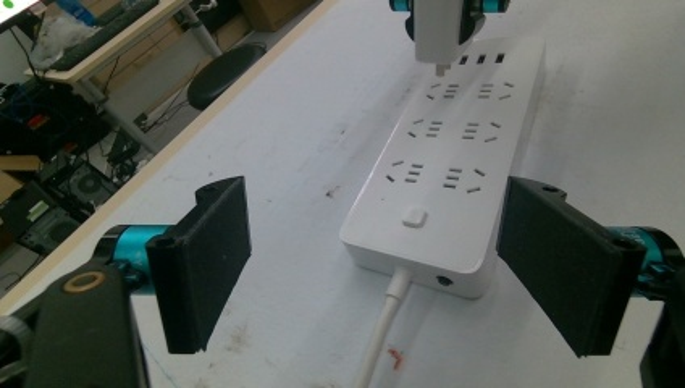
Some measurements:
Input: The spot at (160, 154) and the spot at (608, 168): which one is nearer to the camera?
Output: spot at (608, 168)
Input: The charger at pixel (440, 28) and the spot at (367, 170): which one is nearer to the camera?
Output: charger at pixel (440, 28)
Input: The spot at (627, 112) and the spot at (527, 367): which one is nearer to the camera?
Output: spot at (527, 367)
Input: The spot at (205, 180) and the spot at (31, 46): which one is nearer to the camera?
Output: spot at (205, 180)
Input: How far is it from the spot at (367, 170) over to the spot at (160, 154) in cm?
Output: 30.6
